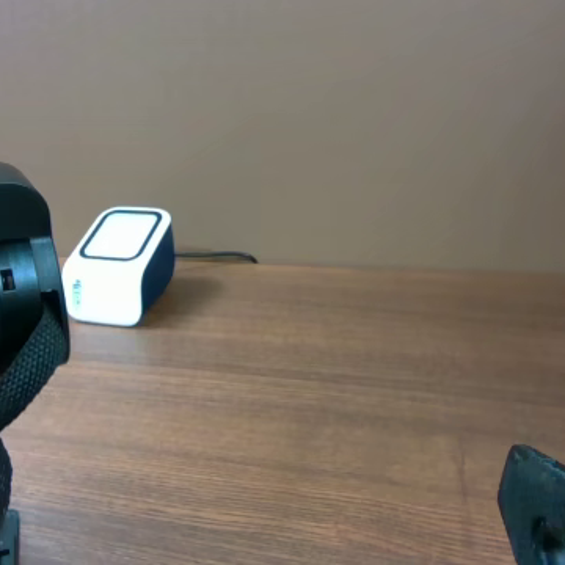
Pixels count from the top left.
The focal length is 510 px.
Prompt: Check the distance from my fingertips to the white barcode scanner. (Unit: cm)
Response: 43.0 cm.

